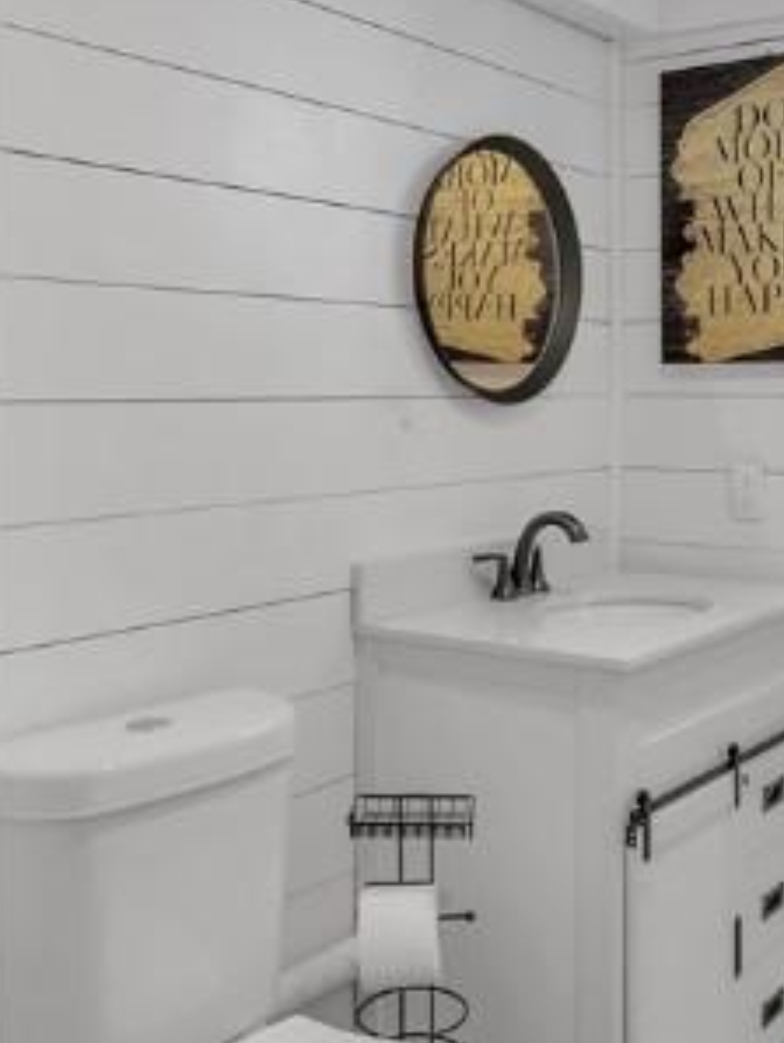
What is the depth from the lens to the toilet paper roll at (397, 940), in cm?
192.3
